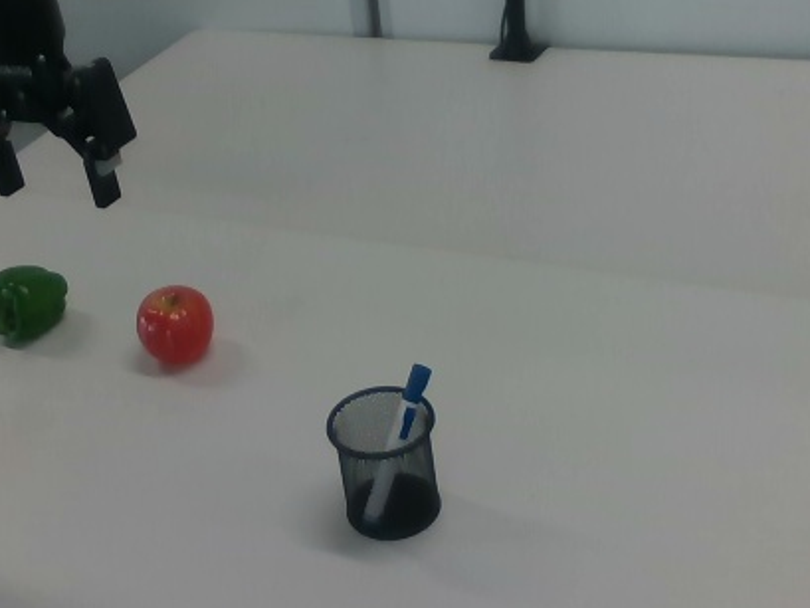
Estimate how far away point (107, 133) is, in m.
0.80
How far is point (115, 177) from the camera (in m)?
0.84
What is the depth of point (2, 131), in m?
0.88
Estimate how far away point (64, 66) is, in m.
0.81
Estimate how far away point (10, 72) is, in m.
0.81
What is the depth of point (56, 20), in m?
0.80
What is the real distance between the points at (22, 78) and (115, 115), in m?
0.07
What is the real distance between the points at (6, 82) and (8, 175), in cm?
8.9
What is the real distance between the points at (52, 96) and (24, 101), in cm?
2.0
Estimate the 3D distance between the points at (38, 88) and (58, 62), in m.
0.02
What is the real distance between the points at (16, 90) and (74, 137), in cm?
4.9
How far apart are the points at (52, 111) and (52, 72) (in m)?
0.03
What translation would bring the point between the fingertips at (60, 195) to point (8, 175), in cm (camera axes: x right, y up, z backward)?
-4.1, 1.6, -1.2
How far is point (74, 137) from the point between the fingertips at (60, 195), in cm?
7.0
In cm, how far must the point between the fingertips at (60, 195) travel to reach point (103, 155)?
7.3
